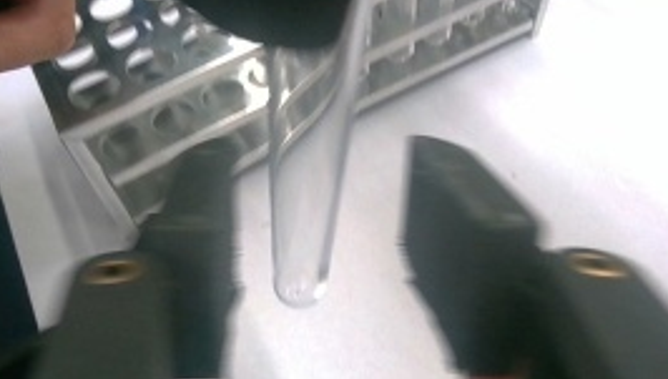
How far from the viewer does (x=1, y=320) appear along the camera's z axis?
25.9 cm

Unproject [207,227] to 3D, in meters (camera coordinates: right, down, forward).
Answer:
(-0.019, 0.006, 0.081)

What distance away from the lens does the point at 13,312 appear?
262 mm

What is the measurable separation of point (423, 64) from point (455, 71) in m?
0.027

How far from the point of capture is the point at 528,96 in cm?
28.3

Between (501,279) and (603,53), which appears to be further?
(603,53)

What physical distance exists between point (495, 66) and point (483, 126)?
0.044m

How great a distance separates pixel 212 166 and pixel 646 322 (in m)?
0.071

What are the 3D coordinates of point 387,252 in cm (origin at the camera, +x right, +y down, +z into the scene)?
(2.2, 2.6, 23.2)

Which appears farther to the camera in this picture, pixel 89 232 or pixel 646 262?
pixel 89 232

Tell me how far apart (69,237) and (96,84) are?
8.5cm

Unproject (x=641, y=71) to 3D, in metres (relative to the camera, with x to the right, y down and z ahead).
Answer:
(0.154, -0.060, 0.290)

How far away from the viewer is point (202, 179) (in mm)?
96

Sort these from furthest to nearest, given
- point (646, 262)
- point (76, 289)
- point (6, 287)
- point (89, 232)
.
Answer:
point (6, 287) → point (89, 232) → point (646, 262) → point (76, 289)

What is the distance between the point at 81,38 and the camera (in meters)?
0.215

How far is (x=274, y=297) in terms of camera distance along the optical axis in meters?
0.222

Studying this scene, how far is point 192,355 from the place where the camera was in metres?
0.083

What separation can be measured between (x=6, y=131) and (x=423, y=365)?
0.251 meters

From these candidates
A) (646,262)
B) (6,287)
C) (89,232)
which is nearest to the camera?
(646,262)

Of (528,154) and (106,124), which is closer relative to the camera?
(106,124)

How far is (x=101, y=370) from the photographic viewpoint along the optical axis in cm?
5.6

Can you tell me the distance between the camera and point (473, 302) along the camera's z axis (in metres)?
0.082

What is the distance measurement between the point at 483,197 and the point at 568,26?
0.268 m
